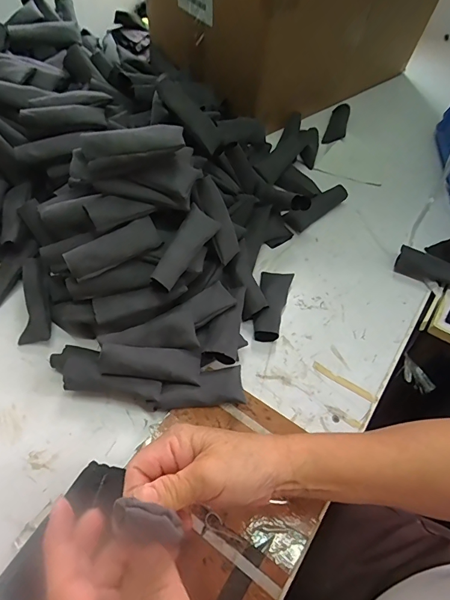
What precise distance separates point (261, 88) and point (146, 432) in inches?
22.37

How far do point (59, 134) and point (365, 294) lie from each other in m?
0.463

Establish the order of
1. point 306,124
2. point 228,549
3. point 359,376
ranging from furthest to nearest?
point 306,124
point 359,376
point 228,549

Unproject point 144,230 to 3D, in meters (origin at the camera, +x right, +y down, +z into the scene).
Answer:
(-0.091, -0.078, 0.437)

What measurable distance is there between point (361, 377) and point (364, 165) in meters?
0.397

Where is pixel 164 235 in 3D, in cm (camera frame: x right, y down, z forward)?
(-6.9, -7.3, 44.5)

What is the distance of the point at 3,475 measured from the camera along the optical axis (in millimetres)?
389

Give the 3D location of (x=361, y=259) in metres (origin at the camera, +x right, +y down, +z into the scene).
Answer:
(0.196, -0.058, 0.559)

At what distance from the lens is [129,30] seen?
86.3 centimetres

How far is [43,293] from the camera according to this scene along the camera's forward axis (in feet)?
1.562

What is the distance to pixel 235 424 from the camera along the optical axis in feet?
1.344

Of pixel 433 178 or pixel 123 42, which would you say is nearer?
pixel 433 178

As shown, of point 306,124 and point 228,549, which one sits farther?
point 306,124

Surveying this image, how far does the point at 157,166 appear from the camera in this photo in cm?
41.1

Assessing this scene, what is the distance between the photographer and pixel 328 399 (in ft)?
1.445

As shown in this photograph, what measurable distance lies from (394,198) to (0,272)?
60.5 centimetres

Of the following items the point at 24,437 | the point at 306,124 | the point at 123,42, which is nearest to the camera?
the point at 24,437

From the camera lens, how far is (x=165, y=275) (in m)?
0.408

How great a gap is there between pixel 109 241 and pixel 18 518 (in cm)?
28.3

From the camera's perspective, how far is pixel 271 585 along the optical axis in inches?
13.06

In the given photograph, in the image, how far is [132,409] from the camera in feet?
1.403

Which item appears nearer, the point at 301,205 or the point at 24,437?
the point at 24,437

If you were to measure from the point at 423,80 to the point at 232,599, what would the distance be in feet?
3.121
